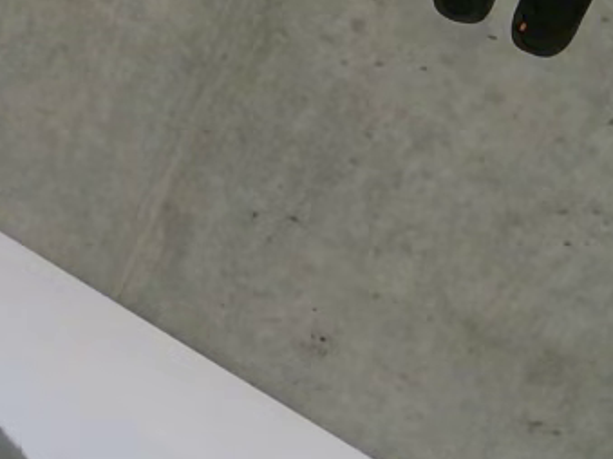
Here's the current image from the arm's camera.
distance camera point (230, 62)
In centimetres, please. 67.3 centimetres
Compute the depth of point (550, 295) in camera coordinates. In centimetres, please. 63.2 centimetres
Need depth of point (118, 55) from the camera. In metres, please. 0.699 metres
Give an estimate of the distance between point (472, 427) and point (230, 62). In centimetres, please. 40.5 centimetres
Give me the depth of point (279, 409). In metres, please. 0.685 metres
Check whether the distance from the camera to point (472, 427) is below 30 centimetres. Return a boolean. false
